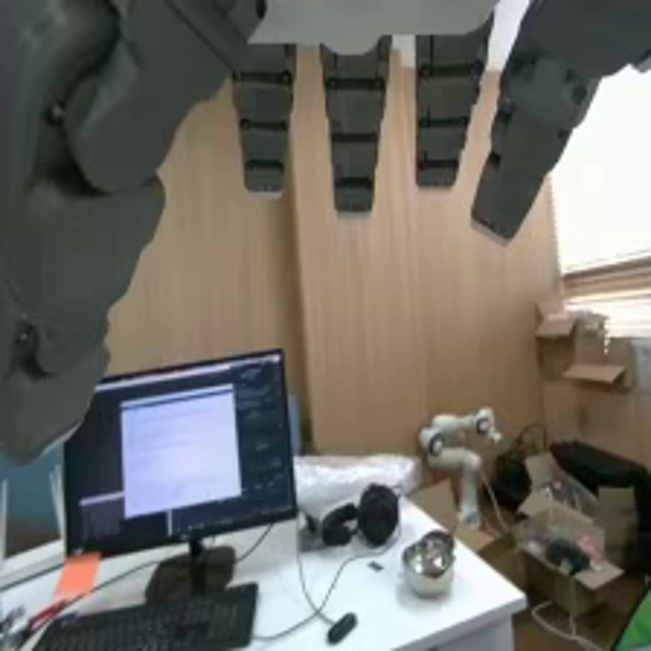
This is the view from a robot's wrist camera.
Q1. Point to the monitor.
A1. (181, 454)

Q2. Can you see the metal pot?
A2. Yes.

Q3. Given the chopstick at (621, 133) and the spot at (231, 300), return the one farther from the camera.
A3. Chopstick not found.

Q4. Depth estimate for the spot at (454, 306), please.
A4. ~3.00 meters.

